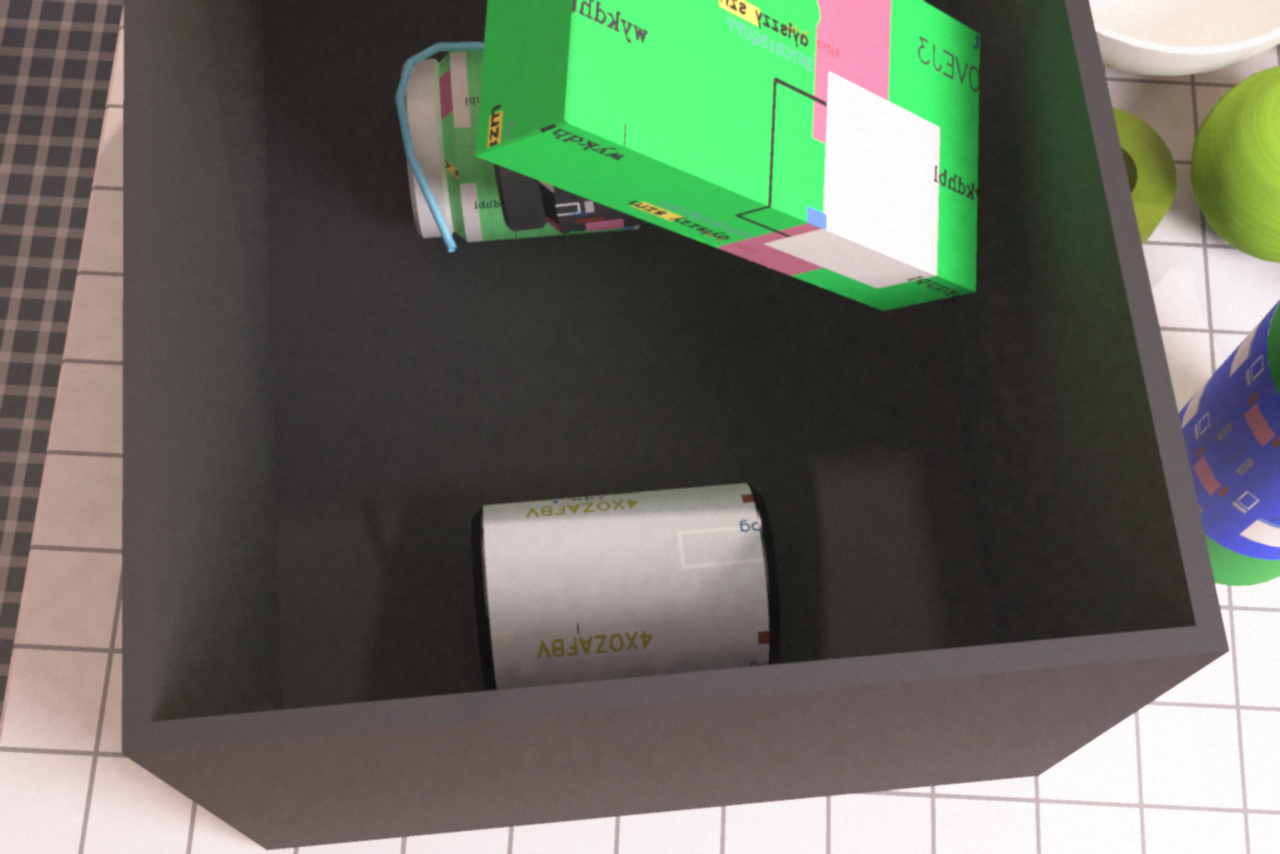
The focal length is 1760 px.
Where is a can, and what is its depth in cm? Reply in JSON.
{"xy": [624, 586], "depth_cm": 63.1}
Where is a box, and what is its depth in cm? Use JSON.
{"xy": [754, 129], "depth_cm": 50.9}
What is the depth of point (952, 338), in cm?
73.6
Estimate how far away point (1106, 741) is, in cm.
69.3
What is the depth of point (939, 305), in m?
0.752
